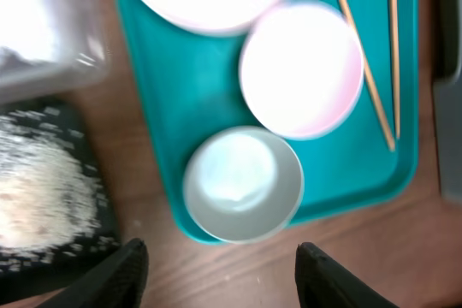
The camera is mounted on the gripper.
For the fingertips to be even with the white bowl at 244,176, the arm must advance 20 centimetres.
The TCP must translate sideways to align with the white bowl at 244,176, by 2 centimetres right.
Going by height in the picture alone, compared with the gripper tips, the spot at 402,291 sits lower.
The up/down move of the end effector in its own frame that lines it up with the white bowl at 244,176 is 9 centimetres down.
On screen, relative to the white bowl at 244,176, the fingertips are lower.
